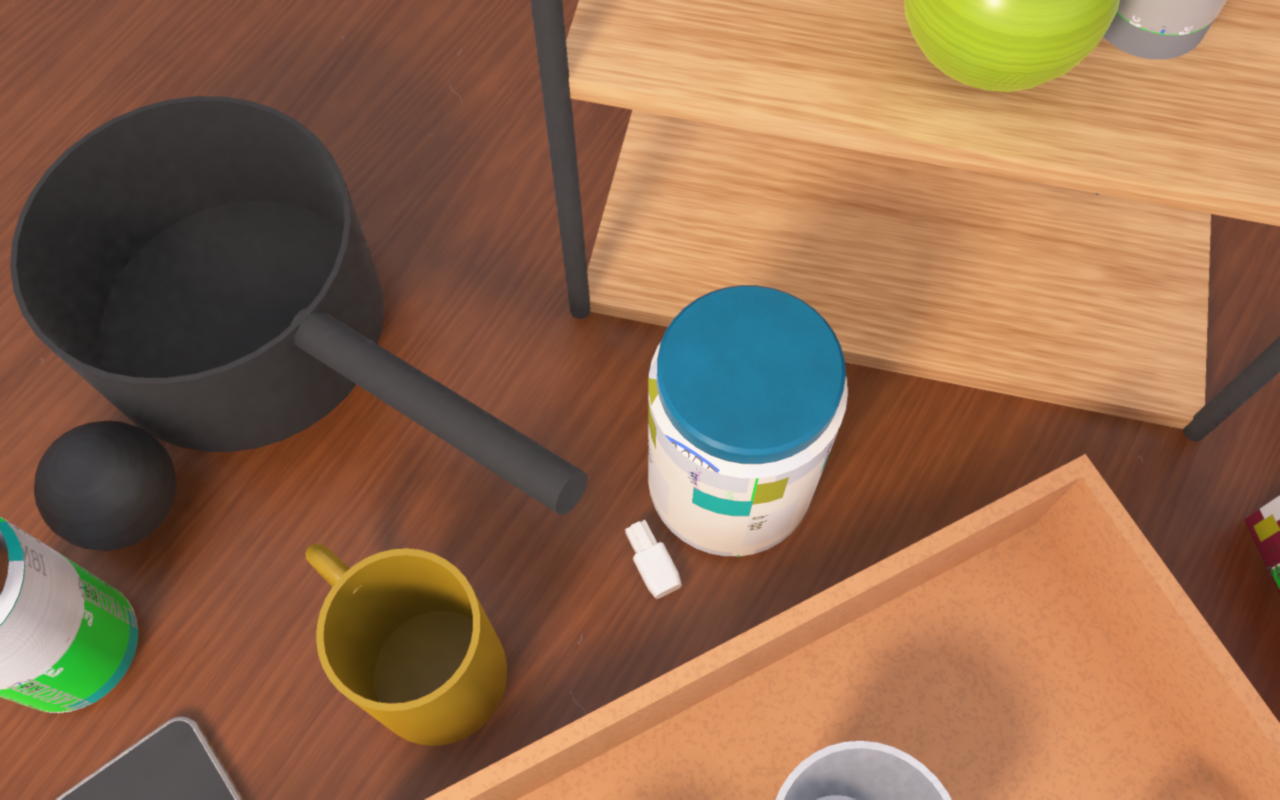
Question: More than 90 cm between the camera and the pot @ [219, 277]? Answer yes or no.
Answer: No.

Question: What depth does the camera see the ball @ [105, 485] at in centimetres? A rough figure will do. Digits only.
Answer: 57

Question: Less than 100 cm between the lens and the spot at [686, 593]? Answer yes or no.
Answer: Yes.

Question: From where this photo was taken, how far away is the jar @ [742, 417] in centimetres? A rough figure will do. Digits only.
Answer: 49

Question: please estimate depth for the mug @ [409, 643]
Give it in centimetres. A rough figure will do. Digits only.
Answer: 60

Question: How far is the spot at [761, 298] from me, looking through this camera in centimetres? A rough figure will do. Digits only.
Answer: 52

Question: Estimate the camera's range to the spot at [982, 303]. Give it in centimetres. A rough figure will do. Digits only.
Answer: 66

